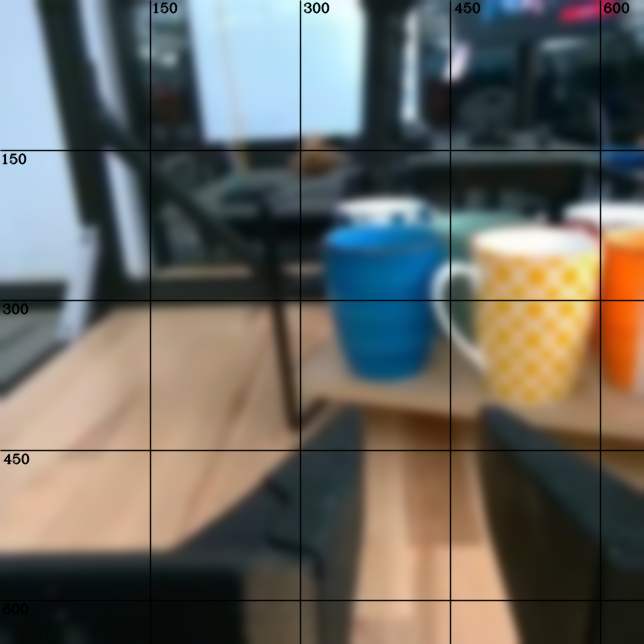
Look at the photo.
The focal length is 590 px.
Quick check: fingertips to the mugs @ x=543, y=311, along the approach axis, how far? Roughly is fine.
247 mm
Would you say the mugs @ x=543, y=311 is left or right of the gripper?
right
